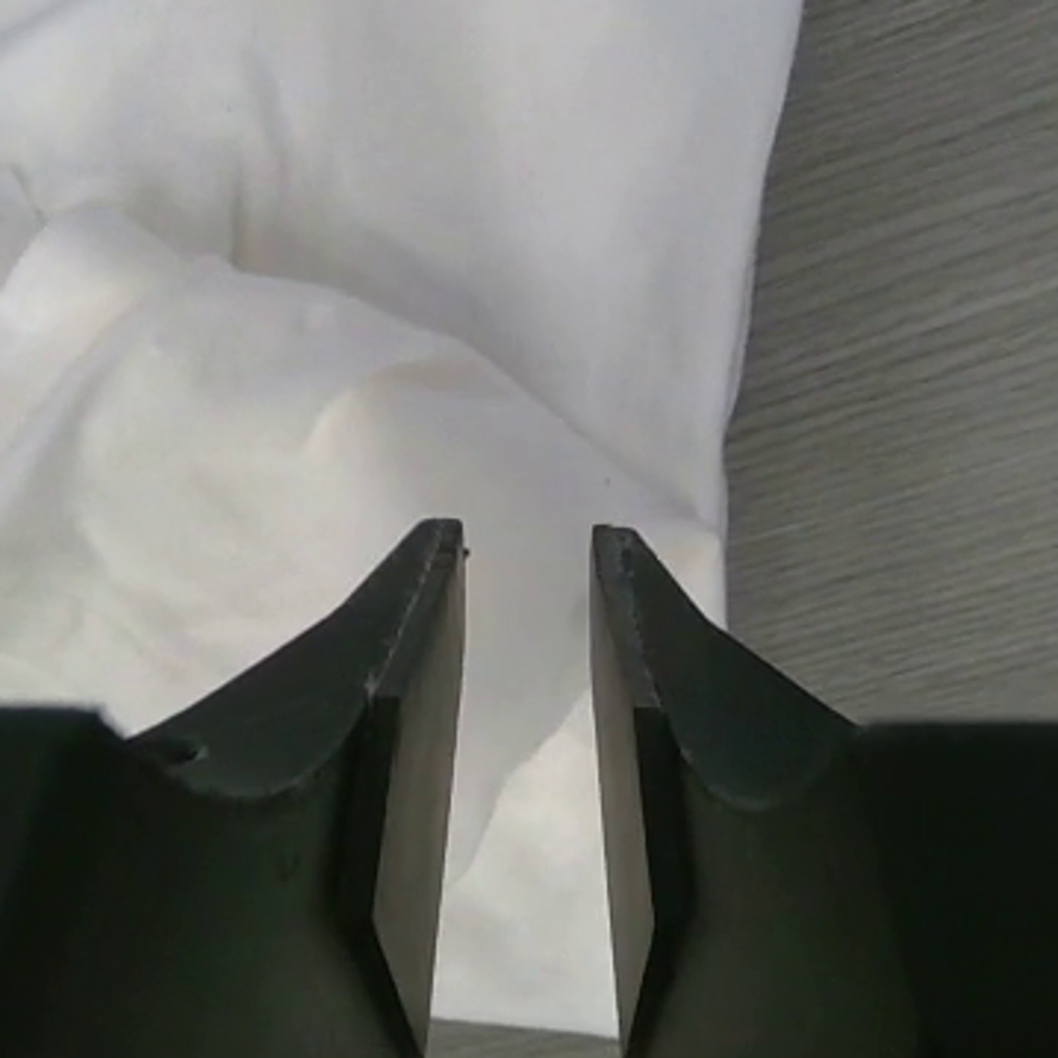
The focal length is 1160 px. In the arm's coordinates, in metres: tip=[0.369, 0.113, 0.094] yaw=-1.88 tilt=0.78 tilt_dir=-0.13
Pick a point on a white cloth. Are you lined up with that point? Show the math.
White cloth: pixel (249, 107)
Where the gripper would land if it went straight down: (584, 482)
Error right in the image ≈ -0.061 m
Error up in the image ≈ 0.067 m
Image right, in the arm's axes = (cos(yaw), sin(yaw)) = (cos(-1.88), sin(-1.88)) = (-0.304, -0.953)
Image up, in the arm's axes = (-sin(yaw), cos(yaw)) = (0.953, -0.304)
Move = error right * image right + error up * image up = -0.061 * (-0.304, -0.953) + 0.067 * (0.953, -0.304) = (0.082, 0.038) m
New position = tip + move = (0.369, 0.113) + (0.082, 0.038) = (0.451, 0.151) m
Length of the move = sqrt(0.082^2 + 0.038^2) = 0.090 m
Lined up (within 0.02 m)? 0.090 >= 0.02, so no
